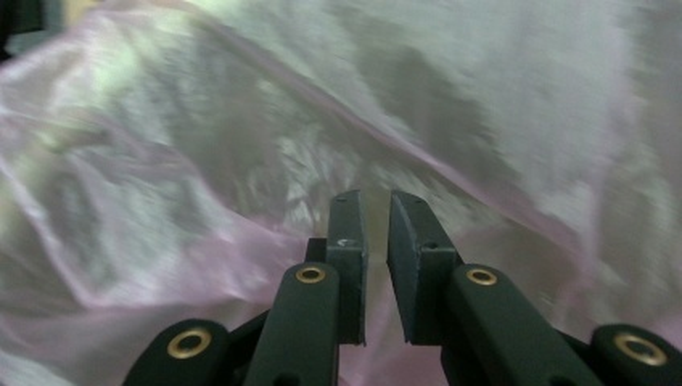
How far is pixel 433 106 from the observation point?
0.700ft

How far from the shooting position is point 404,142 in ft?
0.699

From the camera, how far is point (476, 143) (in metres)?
0.212

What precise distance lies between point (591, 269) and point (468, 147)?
0.105 meters

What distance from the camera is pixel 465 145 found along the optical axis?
0.212 meters

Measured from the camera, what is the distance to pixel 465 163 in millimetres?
212

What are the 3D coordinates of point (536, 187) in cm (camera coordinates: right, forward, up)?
(11.9, 20.9, 0.4)

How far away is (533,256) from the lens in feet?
0.693

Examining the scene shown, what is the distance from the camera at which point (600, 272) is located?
210 mm

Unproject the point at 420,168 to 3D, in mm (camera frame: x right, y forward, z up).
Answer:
(49, 212, 16)

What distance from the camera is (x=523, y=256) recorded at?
0.694 feet

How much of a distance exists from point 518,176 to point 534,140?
0.077ft

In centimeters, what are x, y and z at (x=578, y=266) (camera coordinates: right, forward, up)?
(14.5, 21.0, -4.4)

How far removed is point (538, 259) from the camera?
0.211 metres

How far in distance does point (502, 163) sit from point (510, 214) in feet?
0.104
